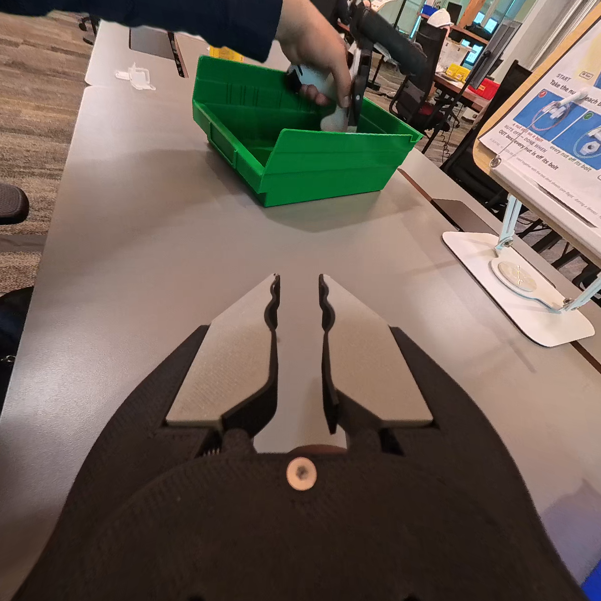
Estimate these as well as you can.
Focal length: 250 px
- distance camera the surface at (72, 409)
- 15.8 cm.
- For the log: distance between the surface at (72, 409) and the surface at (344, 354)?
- 18.2 cm.
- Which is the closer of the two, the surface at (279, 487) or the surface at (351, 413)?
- The surface at (279, 487).
